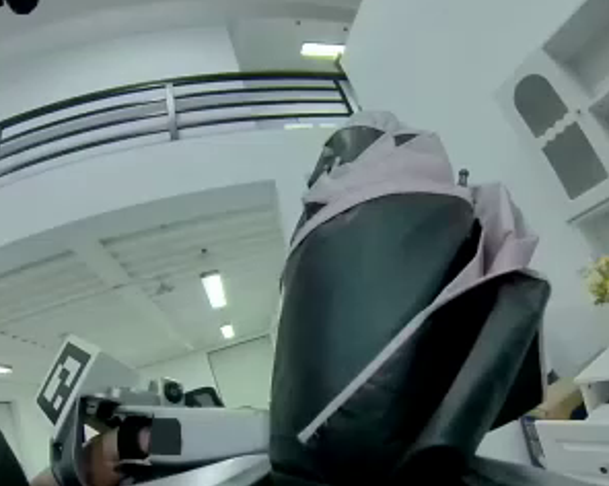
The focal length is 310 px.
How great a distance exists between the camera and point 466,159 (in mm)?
1887

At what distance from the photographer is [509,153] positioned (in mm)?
1545

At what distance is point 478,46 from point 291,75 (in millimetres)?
1976

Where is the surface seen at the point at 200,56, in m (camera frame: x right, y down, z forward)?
(-1.120, -1.971, 3.111)

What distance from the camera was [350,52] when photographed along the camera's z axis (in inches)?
120.29

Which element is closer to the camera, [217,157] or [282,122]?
[217,157]

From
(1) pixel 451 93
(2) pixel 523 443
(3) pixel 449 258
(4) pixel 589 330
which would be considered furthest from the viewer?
(1) pixel 451 93

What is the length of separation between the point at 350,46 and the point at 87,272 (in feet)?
11.337

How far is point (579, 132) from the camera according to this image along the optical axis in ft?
3.011

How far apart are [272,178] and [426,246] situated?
2280mm

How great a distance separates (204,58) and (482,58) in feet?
8.868

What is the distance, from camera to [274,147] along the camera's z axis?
2.412 meters

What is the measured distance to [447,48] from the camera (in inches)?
71.74

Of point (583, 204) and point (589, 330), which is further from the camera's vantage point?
point (589, 330)

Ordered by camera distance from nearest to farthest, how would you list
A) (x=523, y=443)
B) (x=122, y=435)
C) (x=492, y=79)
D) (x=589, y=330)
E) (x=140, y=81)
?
(x=122, y=435)
(x=523, y=443)
(x=589, y=330)
(x=492, y=79)
(x=140, y=81)

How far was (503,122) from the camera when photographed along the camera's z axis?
5.062ft

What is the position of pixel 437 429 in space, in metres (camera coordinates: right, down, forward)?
(0.033, 0.046, 0.064)

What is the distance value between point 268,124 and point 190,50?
137.1 cm

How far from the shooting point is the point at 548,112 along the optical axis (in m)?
1.031

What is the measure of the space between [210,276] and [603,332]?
3.331 m

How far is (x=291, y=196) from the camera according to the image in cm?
226.8

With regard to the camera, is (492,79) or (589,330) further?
(492,79)

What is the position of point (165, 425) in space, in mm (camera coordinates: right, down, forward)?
(-85, 103, 158)
